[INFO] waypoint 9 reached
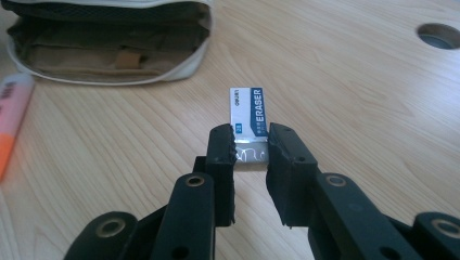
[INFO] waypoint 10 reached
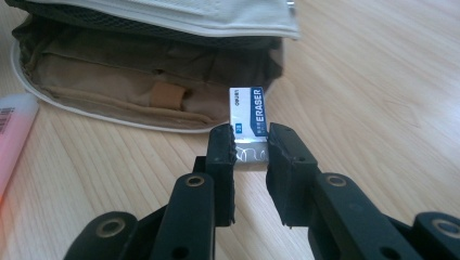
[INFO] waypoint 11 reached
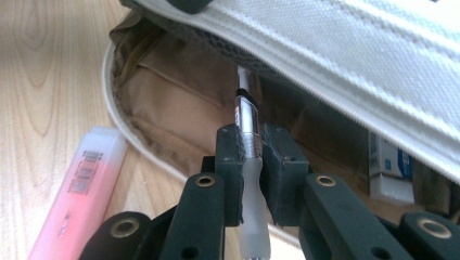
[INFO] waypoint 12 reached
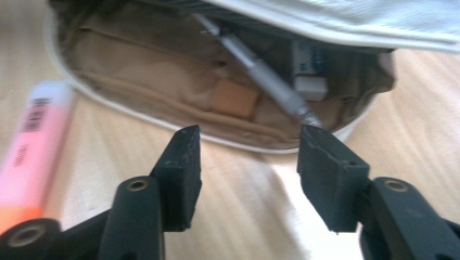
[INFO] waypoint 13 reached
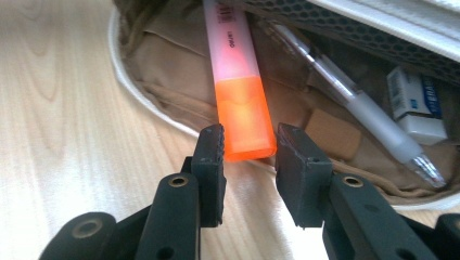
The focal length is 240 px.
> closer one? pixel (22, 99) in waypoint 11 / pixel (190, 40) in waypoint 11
pixel (190, 40) in waypoint 11
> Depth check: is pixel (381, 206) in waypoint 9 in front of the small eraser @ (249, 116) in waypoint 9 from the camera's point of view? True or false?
false
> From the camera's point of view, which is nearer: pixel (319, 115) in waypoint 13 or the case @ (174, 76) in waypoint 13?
pixel (319, 115) in waypoint 13
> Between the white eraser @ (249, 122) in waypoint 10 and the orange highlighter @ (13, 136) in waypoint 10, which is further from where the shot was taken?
orange highlighter
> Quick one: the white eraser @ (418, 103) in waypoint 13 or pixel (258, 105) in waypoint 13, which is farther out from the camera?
white eraser @ (418, 103) in waypoint 13
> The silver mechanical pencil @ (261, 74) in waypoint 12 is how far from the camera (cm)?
13.9
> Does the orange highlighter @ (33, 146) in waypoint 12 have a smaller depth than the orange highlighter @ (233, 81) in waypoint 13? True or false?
false
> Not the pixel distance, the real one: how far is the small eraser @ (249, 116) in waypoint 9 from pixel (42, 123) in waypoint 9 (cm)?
21.8
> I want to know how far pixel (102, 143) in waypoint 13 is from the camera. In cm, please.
13.3
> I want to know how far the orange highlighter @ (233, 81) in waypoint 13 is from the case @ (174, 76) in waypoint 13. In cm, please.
5.1
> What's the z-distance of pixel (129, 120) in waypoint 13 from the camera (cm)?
13.8
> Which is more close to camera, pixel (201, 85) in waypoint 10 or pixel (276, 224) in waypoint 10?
pixel (276, 224) in waypoint 10
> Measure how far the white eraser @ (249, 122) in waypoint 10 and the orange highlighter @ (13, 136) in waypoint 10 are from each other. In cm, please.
17.1
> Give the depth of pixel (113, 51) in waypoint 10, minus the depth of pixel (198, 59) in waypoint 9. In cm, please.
-3.3
